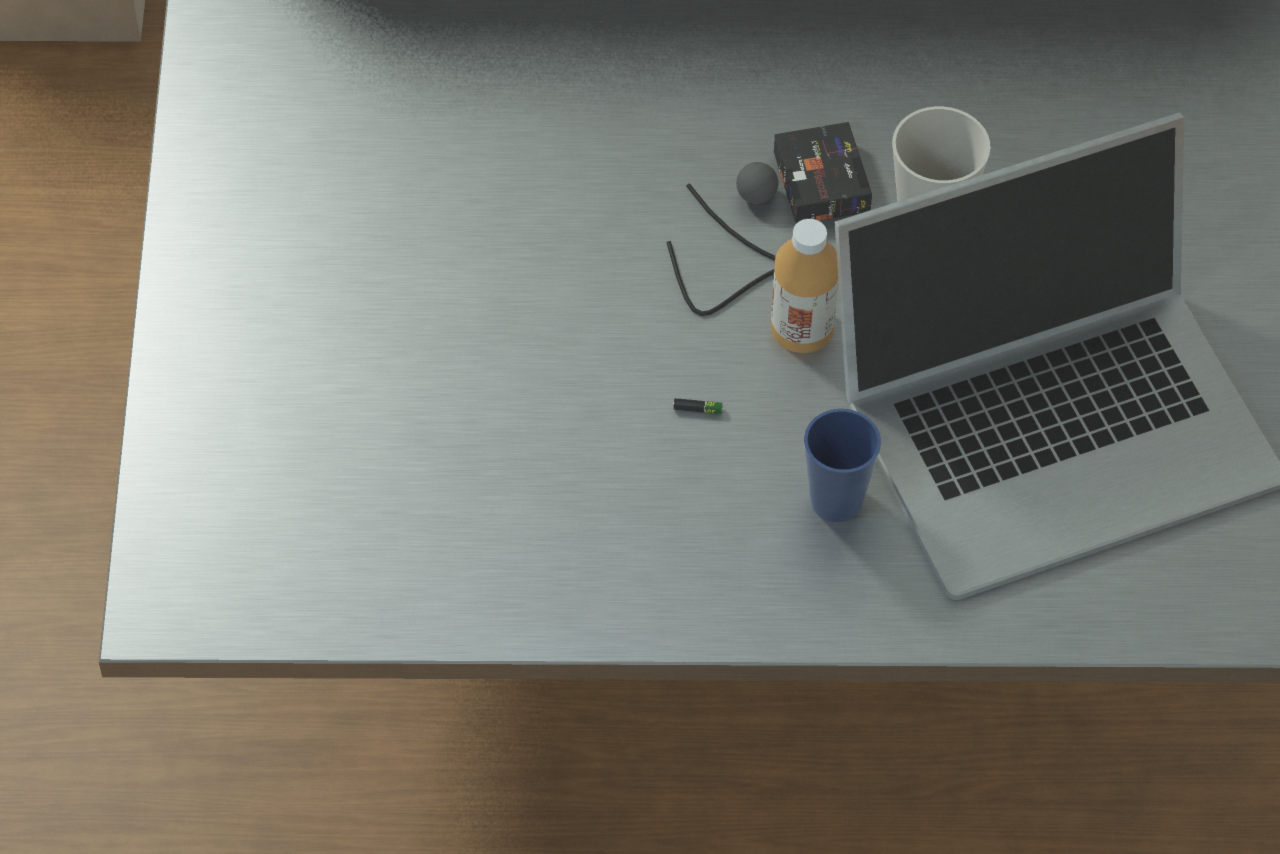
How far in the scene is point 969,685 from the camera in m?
3.784

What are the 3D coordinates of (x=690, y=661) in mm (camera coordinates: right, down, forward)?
(44, 203, 2971)

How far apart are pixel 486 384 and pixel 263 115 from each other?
38.4 cm

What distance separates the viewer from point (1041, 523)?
3.038 meters

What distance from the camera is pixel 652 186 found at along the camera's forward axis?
3.261 meters

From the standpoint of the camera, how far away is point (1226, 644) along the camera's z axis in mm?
2984

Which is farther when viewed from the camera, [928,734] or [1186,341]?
[928,734]

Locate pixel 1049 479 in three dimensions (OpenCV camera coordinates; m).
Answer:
(0.365, 0.047, 3.064)

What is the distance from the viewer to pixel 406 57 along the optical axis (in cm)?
334.8

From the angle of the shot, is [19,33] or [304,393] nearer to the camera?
[304,393]

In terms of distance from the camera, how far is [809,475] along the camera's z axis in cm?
301.2

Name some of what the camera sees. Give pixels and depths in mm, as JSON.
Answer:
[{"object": "box", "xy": [822, 172], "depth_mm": 3236}, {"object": "bottle", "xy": [805, 289], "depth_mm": 3073}]

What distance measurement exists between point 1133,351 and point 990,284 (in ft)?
0.525

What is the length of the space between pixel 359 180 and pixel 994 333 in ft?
2.043

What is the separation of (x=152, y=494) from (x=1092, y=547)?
83.5 centimetres

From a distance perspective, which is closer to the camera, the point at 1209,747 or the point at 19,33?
the point at 1209,747

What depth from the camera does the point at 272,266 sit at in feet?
10.516

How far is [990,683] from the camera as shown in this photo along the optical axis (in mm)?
3786
